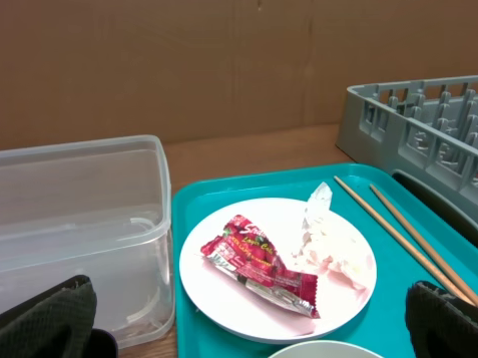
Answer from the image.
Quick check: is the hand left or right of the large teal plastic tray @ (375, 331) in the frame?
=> left
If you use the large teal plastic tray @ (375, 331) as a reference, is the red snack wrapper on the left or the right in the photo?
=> left
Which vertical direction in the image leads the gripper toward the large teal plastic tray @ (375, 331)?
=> down
